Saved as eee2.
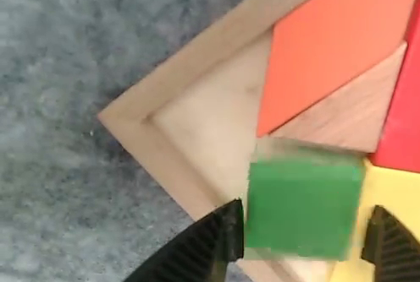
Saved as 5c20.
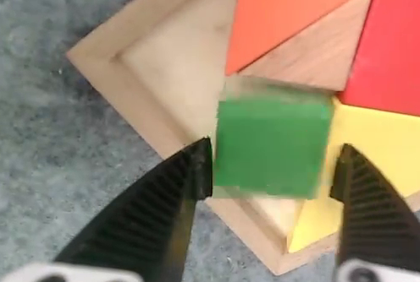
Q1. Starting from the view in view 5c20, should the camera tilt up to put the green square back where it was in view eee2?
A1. yes

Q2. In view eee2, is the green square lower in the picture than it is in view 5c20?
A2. yes

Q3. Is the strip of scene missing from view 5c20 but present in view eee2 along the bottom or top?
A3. top

